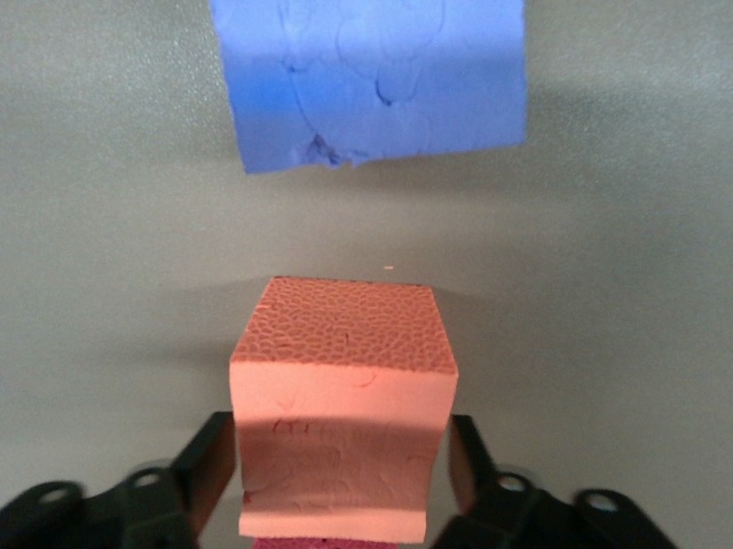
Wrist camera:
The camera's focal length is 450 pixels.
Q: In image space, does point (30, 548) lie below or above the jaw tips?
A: Point (30, 548) appears below the jaw tips in the image.
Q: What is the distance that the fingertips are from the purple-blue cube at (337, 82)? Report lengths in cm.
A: Looks like 12.6 centimetres.
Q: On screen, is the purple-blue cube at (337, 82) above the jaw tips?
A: Yes.
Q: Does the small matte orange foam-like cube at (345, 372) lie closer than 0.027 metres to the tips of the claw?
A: no
